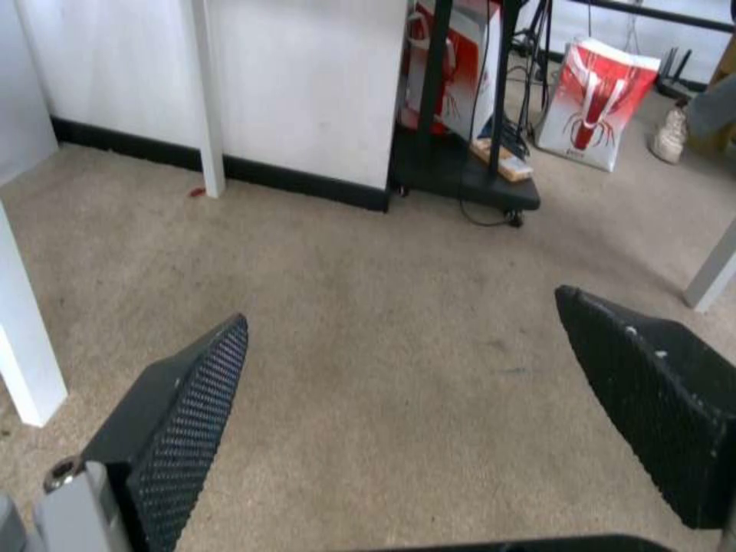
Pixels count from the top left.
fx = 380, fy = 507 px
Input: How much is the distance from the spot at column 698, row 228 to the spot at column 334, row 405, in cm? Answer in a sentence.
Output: It's about 131.9cm.
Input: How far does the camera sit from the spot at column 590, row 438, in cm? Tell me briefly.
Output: 61.9cm or so.
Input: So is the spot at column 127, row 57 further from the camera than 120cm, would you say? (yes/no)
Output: no
